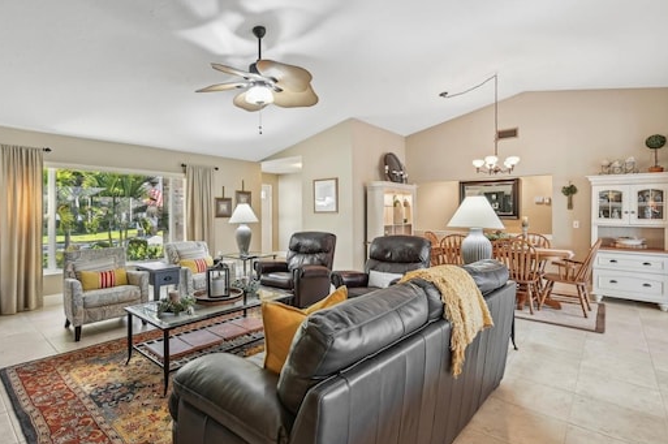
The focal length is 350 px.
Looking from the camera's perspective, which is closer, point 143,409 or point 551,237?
point 143,409

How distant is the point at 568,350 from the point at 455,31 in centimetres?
321

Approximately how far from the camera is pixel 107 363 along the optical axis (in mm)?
2813

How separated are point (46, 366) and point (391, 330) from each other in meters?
3.03

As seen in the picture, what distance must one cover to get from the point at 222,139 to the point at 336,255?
105 inches

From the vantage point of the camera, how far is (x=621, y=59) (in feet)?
14.7

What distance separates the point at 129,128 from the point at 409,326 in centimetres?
466

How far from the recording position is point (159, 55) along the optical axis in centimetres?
308

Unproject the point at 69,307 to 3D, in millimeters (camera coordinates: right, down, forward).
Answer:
(-2675, 866, 3349)

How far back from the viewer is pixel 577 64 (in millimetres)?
4702

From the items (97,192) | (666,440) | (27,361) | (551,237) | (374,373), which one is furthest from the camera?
(551,237)

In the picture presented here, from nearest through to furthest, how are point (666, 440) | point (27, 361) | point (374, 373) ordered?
point (374, 373) → point (666, 440) → point (27, 361)

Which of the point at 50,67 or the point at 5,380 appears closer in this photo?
the point at 5,380

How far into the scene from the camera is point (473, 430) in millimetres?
2176

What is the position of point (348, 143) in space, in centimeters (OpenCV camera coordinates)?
(20, -128, 571)

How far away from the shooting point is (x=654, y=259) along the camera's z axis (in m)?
4.86

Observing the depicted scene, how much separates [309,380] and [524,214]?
743 centimetres

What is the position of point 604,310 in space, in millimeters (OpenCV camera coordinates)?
(3416, 1121, 4815)

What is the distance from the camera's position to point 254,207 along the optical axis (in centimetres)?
689

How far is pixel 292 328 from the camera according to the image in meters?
1.40

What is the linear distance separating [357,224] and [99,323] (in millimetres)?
3798

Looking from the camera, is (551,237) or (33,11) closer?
(33,11)

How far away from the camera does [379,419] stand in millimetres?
1253
